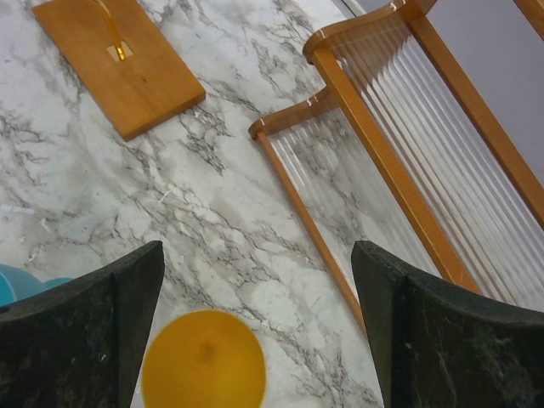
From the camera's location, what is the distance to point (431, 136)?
0.505 m

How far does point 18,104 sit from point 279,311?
40.5 cm

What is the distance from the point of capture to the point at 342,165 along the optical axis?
0.465 meters

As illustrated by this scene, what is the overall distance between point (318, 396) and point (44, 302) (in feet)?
1.218

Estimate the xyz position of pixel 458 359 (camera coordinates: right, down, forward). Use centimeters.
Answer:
(3.7, 3.1, 6.7)

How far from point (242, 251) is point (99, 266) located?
0.162 meters

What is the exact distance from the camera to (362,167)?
1.542ft

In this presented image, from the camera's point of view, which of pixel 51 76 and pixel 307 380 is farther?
pixel 51 76

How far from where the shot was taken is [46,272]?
0.361 metres

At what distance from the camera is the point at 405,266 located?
0.109 metres

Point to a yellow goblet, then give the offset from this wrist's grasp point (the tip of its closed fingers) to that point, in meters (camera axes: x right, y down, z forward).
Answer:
[202, 358], offset (-0.060, 0.126, 0.165)

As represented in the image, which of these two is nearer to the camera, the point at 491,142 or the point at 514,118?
the point at 491,142

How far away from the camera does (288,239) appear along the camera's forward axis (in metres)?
0.423

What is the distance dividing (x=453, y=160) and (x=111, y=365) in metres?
0.527

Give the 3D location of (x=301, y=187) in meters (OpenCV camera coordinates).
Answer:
(0.037, -0.024, 0.445)

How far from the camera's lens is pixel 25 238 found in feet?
1.202

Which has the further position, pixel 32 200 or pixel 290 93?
pixel 290 93

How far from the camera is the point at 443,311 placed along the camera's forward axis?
0.073 m
